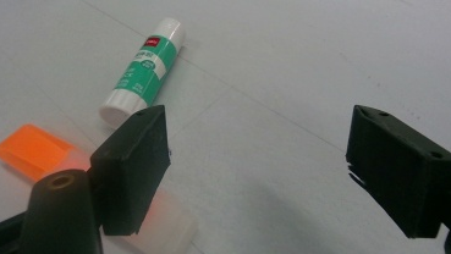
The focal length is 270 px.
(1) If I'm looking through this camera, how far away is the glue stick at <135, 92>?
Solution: 15.9 cm
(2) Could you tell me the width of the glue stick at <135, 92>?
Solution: 2.4 cm
